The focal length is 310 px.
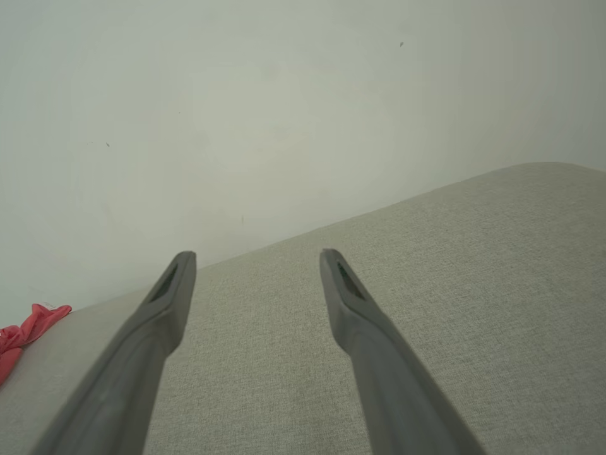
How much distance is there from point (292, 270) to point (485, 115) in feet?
1.607

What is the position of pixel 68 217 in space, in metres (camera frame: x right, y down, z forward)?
(-0.532, -0.026, 0.644)

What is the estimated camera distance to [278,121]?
0.599 metres

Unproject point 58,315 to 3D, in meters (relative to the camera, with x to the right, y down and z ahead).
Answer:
(-0.483, 0.171, 0.542)

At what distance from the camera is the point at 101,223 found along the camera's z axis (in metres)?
0.653

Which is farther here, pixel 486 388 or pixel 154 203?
pixel 154 203

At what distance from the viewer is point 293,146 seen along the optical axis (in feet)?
2.028

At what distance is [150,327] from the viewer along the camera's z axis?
0.244 ft

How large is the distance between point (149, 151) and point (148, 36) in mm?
201

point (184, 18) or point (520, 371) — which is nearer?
point (520, 371)

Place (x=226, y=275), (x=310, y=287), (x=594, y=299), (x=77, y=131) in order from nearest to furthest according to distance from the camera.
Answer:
(x=594, y=299) → (x=310, y=287) → (x=226, y=275) → (x=77, y=131)

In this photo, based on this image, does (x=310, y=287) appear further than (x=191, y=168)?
No

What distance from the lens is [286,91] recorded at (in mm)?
582

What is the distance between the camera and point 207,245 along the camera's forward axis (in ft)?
2.253

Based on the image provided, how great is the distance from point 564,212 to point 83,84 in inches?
29.96

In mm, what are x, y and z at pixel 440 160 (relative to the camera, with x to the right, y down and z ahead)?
(269, -131, 642)

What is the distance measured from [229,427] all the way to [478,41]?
27.05 inches

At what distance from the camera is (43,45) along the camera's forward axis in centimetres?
52.5

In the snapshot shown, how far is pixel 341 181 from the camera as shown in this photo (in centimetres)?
64.7

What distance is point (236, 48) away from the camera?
55.2cm

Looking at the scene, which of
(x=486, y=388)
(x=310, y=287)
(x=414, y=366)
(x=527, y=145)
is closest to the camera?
(x=414, y=366)

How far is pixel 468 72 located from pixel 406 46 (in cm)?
12.3

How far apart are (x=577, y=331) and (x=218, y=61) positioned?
1.986 ft
